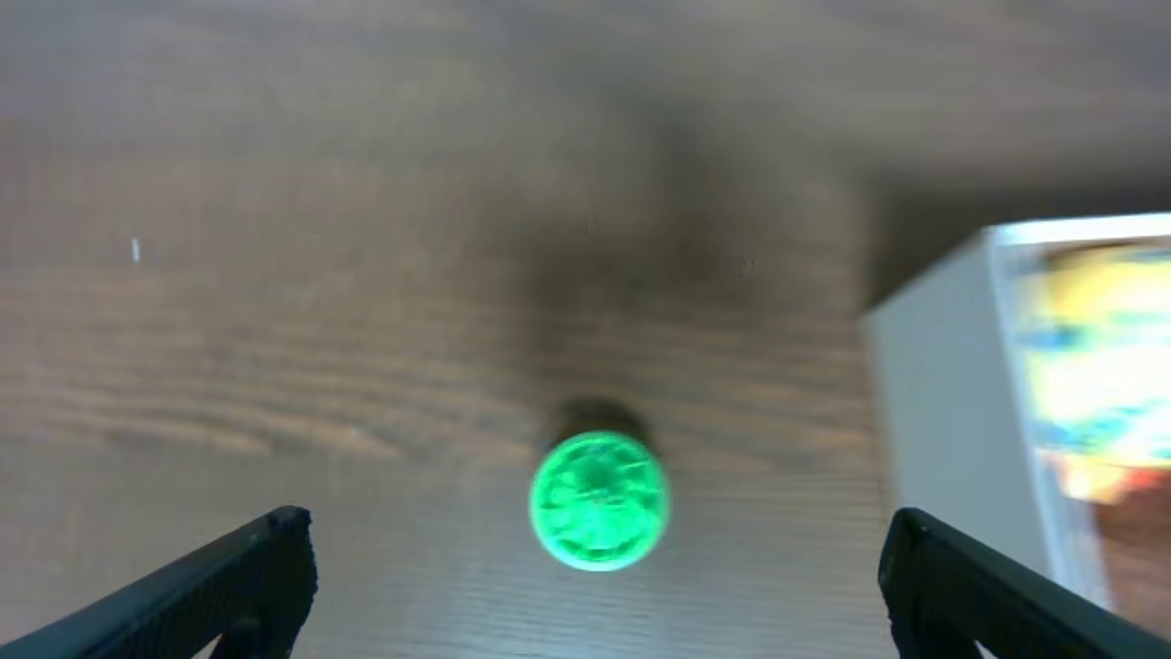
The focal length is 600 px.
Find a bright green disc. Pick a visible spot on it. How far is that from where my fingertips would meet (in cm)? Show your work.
Where the fingertips would meet: pixel (584, 541), depth ≈ 9.5 cm
Bright green disc: pixel (599, 496), depth ≈ 22.6 cm
Forward = object depth - fingertip depth = 22.6 - 9.5 = 13.1 cm
Right of the fingertips ≈ 0.4 cm
Down from the fingertips ≈ 2.9 cm
Total distance = sqrt(forward^2 + right^2 + down^2) = sqrt(13.1^2 + 0.4^2 + 2.9^2) = 13.4 cm
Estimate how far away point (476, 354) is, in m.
0.270
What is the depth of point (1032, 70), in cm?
29.2
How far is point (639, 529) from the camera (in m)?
0.225
